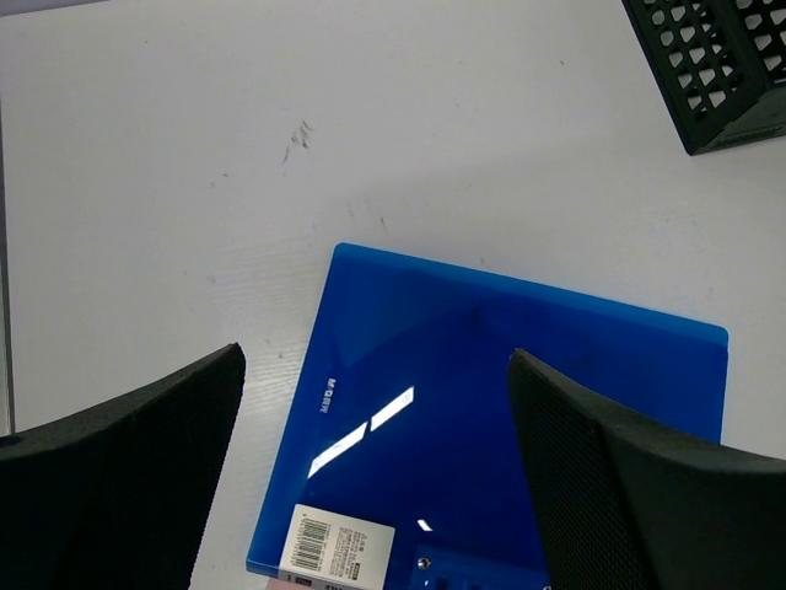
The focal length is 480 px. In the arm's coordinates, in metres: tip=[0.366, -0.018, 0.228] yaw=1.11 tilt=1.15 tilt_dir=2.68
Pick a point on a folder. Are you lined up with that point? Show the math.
Folder: pixel (490, 430)
Where the gripper would land if lowered straight down: (380, 397)
Gap right in the image: about 0.080 m
Gap up in the image: about -0.023 m
Image right, in the arm's axes = (cos(yaw), sin(yaw)) = (cos(1.11), sin(1.11)) = (0.445, 0.896)
Image up, in the arm's axes = (-sin(yaw), cos(yaw)) = (-0.896, 0.445)
Move = gap right * image right + gap up * image up = 0.080 * (0.445, 0.896) + (-0.023) * (-0.896, 0.445) = (0.056, 0.061) m
Goal = tip + move = (0.366, -0.018) + (0.056, 0.061) = (0.422, 0.043) m
Length of the move = sqrt(0.056^2 + 0.061^2) = 0.083 m
Lined up (within 0.02 m)? 0.083 >= 0.02, so no
